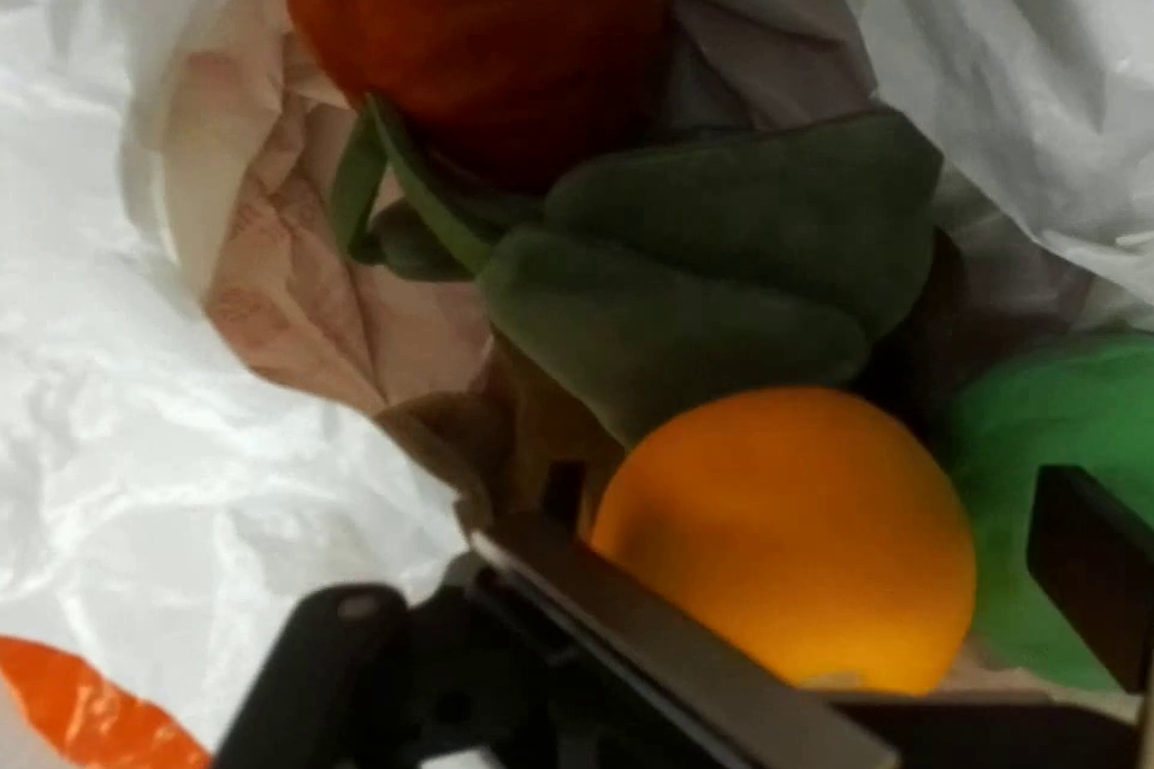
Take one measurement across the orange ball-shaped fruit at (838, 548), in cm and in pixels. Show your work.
Physical size ≈ 6.1 cm
Opposite edges: (660, 427), (966, 636)
Apparent size = √((966 - 660)² + (636 - 427)²) = 371 px
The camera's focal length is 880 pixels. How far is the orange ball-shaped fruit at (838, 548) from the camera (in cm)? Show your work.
Depth = focal length × physical size / apparent size = 880 × 6.1 / 371 = 14.5 cm
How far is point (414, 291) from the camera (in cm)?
30.1
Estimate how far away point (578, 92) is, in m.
0.169
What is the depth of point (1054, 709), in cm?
9.4
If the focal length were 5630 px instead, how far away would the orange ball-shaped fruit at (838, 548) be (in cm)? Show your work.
Depth = focal length × physical size / apparent size = 5630 × 6.1 / 371 = 92.6 cm
